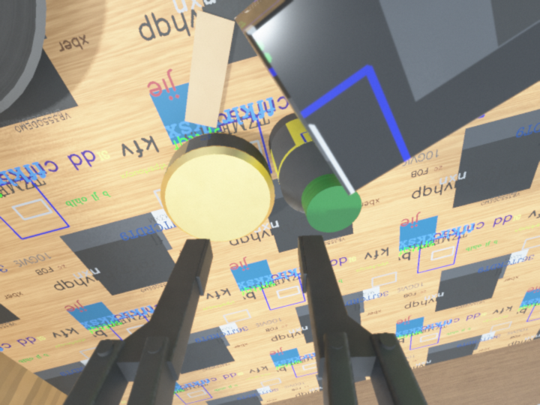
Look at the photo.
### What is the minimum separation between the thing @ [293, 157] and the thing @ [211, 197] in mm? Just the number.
5

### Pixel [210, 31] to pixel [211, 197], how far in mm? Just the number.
108

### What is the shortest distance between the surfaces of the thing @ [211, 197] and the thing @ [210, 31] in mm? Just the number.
3

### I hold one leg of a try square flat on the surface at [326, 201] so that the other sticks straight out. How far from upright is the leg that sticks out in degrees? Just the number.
0

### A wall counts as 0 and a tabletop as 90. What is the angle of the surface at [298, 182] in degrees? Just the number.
30

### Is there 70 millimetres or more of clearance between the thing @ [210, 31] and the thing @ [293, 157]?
No.

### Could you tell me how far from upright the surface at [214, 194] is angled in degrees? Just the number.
90

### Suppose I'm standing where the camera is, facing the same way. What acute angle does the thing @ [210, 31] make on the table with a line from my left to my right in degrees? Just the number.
75

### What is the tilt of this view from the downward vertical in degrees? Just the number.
34

